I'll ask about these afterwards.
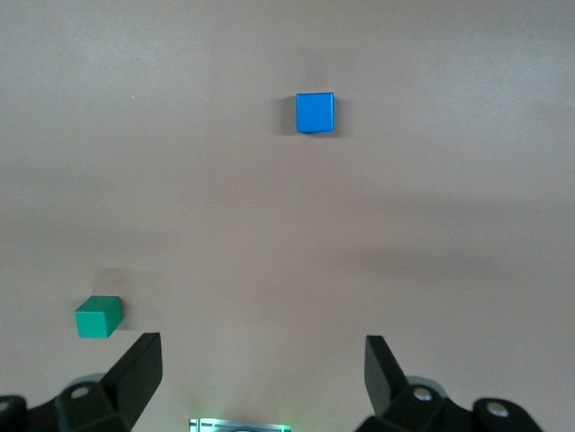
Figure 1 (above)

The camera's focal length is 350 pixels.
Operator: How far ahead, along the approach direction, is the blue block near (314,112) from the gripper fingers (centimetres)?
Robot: approx. 31.0cm
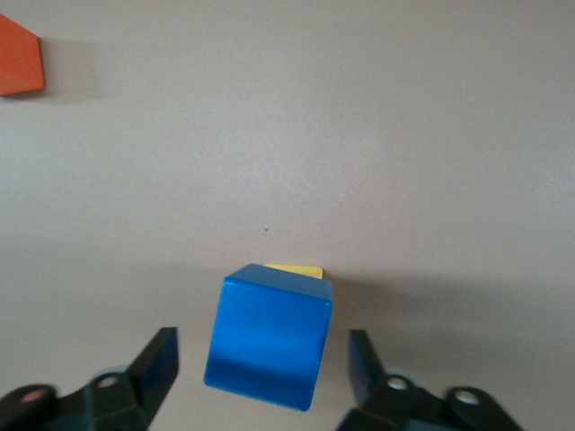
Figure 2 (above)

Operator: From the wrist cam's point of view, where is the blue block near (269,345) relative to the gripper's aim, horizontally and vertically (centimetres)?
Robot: 0.1cm to the right / 0.4cm down
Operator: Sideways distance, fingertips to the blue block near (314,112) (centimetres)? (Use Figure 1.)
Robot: 4.6cm to the right
